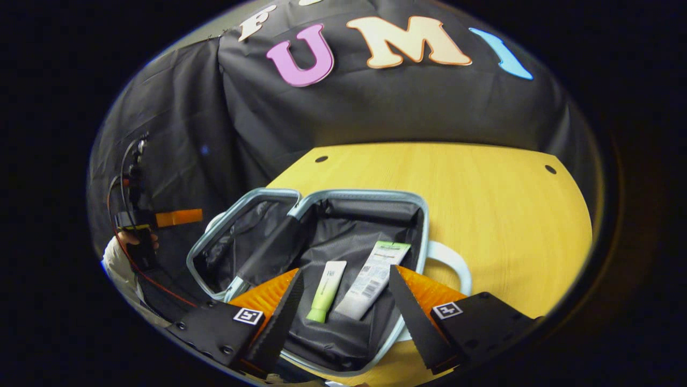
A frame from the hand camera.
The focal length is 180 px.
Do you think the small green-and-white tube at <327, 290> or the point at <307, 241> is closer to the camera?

the small green-and-white tube at <327, 290>

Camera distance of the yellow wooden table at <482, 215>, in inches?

10.1 inches

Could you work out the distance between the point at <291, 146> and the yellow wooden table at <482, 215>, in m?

0.686 metres

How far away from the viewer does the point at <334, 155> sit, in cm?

59.8 centimetres

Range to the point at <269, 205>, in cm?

40.4 centimetres

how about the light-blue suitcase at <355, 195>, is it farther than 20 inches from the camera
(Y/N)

N

